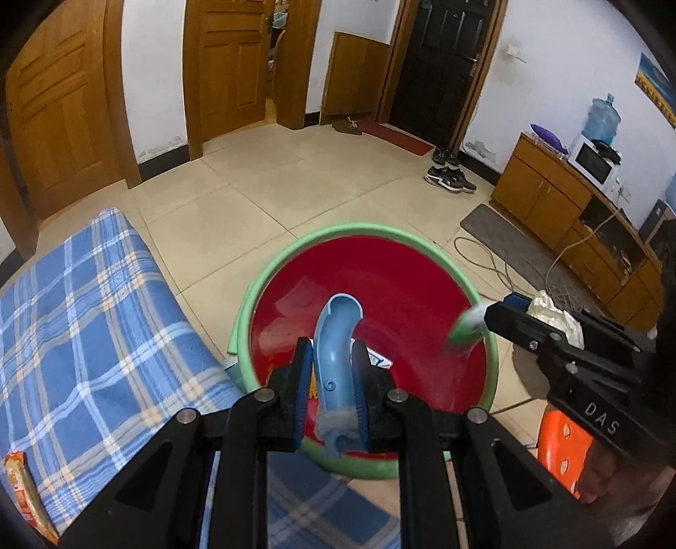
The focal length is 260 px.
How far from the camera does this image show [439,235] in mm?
1188

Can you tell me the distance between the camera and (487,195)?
162.5 cm

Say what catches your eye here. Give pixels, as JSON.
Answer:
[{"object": "orange snack wrapper", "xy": [23, 490]}, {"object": "blue plaid-covered bench", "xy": [97, 321]}]

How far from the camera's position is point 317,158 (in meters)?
1.52

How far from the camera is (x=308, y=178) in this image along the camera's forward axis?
1.34 metres

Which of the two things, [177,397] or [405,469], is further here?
[177,397]

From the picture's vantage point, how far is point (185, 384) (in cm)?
14.0

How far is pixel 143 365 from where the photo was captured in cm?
14.0

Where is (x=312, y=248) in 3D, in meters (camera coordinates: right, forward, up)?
(-0.023, 0.265, 0.031)

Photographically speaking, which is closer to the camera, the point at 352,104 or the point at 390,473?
the point at 390,473

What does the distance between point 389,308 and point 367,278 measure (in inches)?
2.24

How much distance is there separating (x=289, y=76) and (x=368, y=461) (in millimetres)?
2257

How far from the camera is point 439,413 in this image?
0.238 ft

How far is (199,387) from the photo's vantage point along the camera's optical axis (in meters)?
0.14

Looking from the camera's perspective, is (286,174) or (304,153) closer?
(286,174)

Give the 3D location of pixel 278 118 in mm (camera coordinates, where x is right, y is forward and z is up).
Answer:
(-491, 1916, 1399)

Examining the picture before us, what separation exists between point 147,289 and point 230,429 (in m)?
0.18

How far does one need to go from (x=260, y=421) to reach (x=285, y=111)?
2.30 meters
